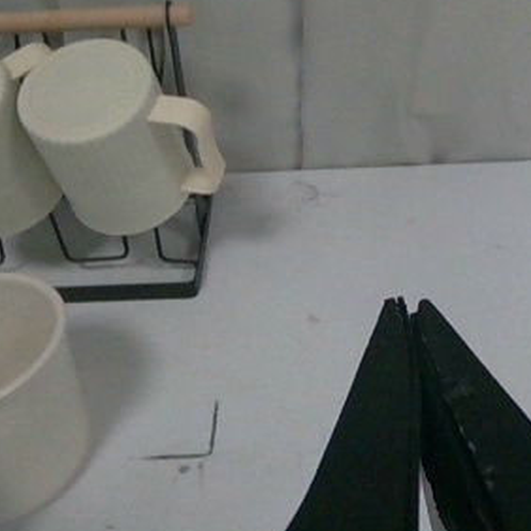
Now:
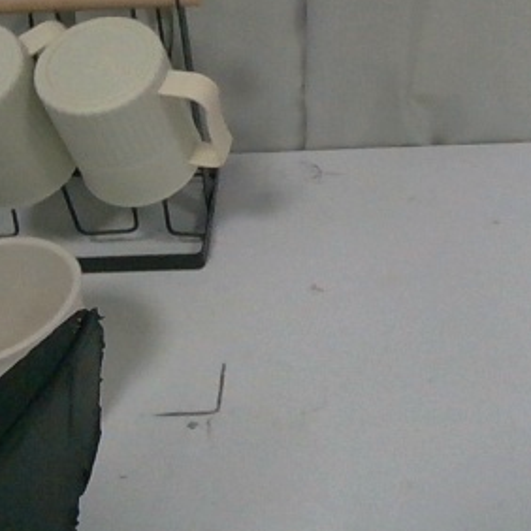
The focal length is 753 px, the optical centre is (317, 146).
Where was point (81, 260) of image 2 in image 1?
[69, 292]
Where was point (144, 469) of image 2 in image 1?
[132, 519]
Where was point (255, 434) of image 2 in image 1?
[249, 478]
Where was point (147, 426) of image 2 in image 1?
[136, 470]
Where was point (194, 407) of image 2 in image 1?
[186, 449]
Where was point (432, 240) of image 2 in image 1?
[433, 265]
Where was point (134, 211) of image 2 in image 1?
[124, 239]
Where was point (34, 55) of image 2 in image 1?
[18, 79]
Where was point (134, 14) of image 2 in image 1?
[124, 34]
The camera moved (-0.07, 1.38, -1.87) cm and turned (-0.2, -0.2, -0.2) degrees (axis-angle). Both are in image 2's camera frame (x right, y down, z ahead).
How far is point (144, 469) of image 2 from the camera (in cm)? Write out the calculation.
Same point in image 1: (132, 519)
Lens distortion: small
Without the rotation = (132, 519) rotated by (0.2, 0.2, 0.2) degrees = (134, 515)
Shift in y = 515 - 469 = 46 px
Pixels from centre = 515 - 146 = 369 px
Depth = (focal length · move down - pixels from centre · move ahead) / shift = (753 · 1.38 - 369 · (-1.87)) / 46 = (1039.14 - (-690.03)) / 46 = 1729.17 / 46 = 37.6 cm
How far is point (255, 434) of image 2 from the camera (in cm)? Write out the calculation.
Same point in image 1: (249, 478)
Lens distortion: small
Without the rotation = (249, 478) rotated by (0.2, 0.2, 0.2) degrees = (251, 475)
Shift in y = 475 - 434 = 41 px
Pixels from centre = 475 - 146 = 329 px
Depth = (focal length · move down - pixels from centre · move ahead) / shift = (753 · 1.38 - 329 · (-1.87)) / 41 = (1039.14 - (-615.23)) / 41 = 1654.37 / 41 = 40.4 cm
